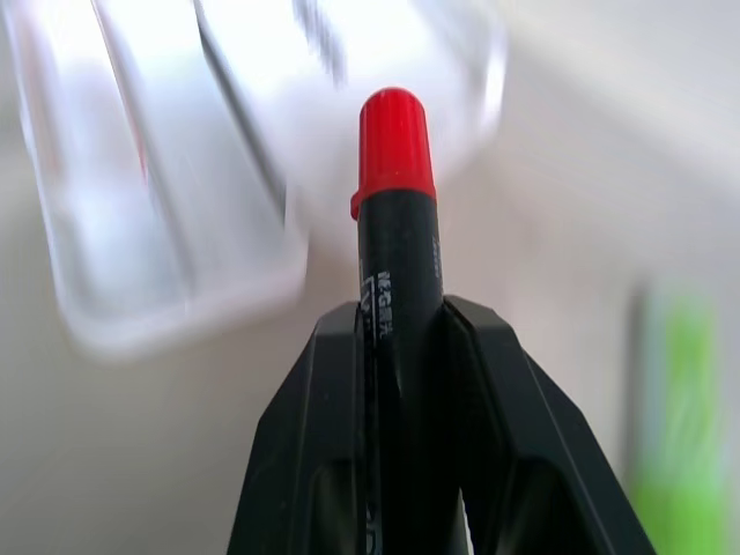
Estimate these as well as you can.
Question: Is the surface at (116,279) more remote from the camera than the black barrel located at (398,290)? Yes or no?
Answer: yes

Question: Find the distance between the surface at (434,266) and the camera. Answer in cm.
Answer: about 9.3 cm

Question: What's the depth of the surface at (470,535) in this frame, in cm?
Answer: about 6.9 cm

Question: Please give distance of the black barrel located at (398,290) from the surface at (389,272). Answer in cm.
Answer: about 0.5 cm

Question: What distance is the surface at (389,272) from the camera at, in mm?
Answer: about 90 mm

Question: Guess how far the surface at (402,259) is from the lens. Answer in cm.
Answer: about 9.1 cm

